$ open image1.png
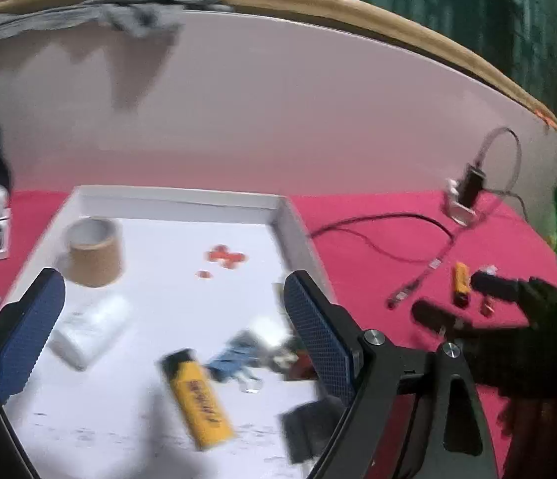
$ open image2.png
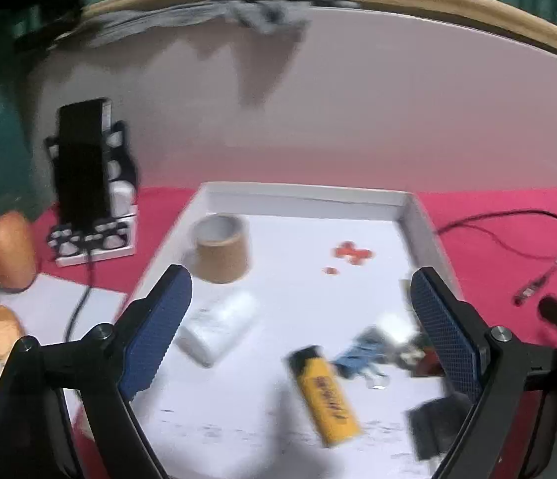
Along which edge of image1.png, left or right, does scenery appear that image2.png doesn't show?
Right
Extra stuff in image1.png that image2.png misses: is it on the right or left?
Right
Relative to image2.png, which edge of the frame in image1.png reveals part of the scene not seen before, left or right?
Right
